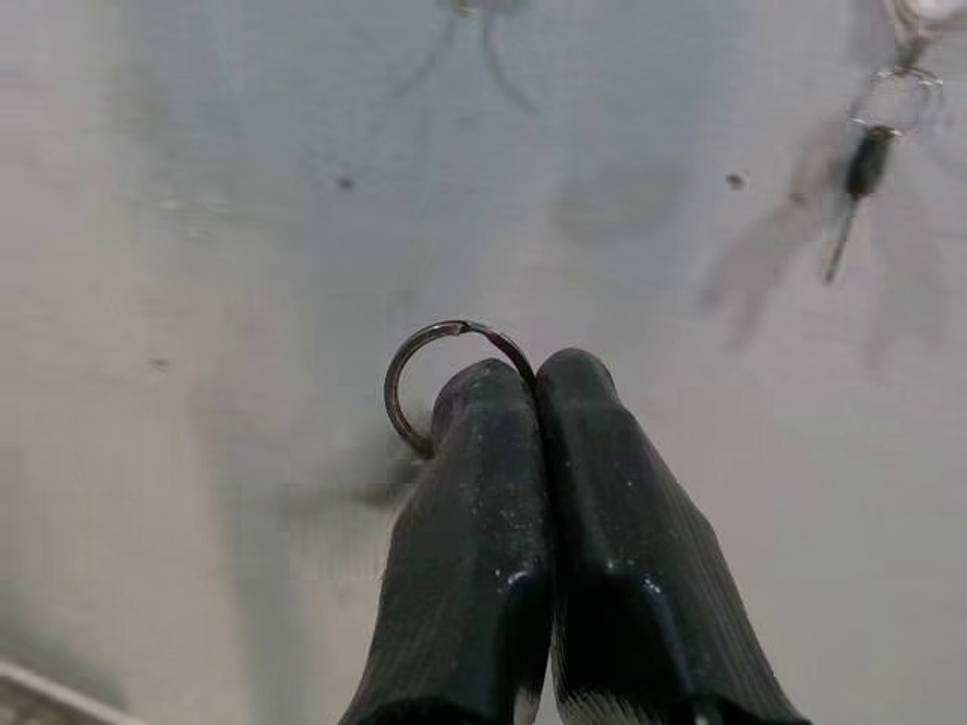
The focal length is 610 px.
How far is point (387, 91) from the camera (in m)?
0.36
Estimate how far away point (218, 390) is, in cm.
49.6
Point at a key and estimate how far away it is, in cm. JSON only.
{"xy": [865, 177], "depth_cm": 29.3}
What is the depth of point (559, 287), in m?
0.37
